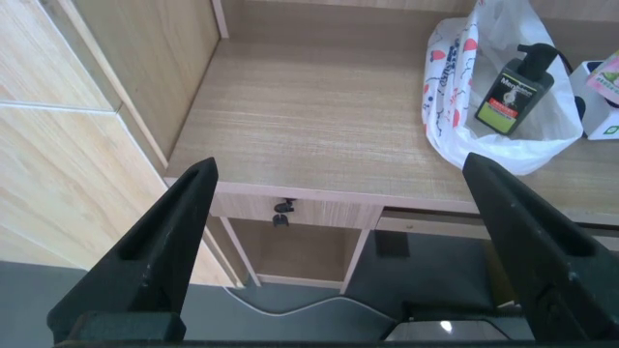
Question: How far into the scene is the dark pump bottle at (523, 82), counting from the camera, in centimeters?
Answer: 41.2 centimeters

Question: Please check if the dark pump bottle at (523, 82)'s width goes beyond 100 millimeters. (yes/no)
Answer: No

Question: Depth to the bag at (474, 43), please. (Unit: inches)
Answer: 17.8 inches

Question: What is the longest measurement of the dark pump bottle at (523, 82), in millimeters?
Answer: 127 millimeters

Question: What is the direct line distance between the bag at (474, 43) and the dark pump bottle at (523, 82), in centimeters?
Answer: 9.1 centimeters

